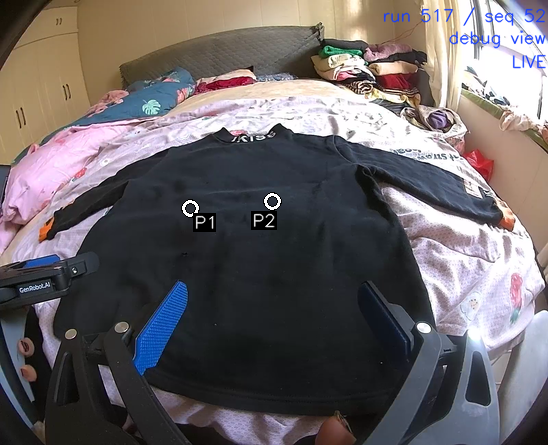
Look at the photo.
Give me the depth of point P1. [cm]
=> 25.5 centimetres
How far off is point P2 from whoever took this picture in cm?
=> 25.1 centimetres
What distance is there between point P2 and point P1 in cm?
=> 10.5 centimetres
